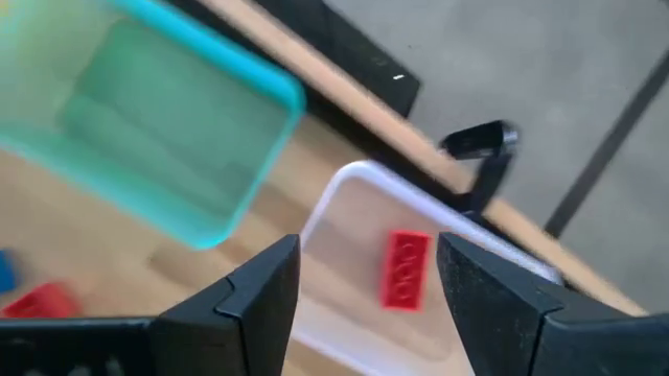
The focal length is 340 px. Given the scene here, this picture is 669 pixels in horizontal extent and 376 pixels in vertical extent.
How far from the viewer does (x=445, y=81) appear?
1173 millimetres

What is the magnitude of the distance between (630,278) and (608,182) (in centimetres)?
37.2

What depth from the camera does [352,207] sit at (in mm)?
300

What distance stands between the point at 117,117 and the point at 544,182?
1.310 m

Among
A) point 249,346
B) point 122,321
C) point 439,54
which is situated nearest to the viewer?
point 122,321

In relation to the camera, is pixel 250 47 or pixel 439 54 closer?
pixel 250 47

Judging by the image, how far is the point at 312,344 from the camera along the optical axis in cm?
29.9

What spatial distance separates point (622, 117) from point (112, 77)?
5.174ft

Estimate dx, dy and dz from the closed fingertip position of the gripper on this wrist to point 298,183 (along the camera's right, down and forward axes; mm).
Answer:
(-48, -24, 186)

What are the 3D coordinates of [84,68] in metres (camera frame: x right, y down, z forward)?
(-0.211, -0.099, 0.275)

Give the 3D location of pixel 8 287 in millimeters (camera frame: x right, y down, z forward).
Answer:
(-269, 80, 271)

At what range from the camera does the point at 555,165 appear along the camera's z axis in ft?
3.997

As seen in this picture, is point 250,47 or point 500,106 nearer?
point 250,47

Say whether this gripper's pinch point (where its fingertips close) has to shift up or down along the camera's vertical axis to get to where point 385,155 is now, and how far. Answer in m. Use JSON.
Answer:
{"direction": "up", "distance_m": 0.048}

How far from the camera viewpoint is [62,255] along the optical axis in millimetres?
276

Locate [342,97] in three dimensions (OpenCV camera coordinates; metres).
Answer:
(0.001, -0.074, 0.274)

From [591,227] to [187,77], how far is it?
56.55 inches

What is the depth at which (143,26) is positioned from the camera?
0.279 meters

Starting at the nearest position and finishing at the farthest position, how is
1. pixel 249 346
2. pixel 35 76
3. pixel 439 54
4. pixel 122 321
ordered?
pixel 122 321 < pixel 249 346 < pixel 35 76 < pixel 439 54

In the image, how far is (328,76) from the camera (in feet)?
0.895

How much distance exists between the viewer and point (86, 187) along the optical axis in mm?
277

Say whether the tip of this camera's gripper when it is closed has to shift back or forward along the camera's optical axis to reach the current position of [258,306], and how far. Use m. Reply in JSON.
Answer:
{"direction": "back", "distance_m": 0.042}

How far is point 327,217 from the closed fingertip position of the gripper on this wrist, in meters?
0.191

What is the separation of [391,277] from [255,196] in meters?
0.138

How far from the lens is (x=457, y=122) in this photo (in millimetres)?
1177

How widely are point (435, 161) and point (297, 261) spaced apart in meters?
0.217
